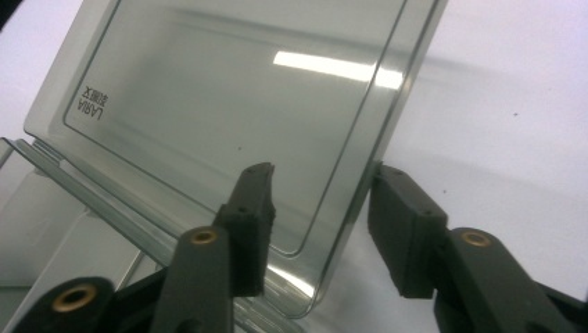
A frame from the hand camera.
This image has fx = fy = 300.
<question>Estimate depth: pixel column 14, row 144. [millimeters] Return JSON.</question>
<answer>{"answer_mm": 160}</answer>
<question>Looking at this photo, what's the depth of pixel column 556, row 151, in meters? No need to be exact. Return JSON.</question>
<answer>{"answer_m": 0.11}</answer>
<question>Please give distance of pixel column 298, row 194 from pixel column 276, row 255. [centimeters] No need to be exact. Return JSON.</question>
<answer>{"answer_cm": 3}</answer>
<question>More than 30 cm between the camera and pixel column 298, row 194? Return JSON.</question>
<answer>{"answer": false}</answer>
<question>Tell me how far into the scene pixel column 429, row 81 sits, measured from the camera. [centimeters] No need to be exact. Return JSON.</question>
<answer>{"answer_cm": 14}</answer>
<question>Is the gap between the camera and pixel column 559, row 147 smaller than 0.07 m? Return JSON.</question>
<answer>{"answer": false}</answer>
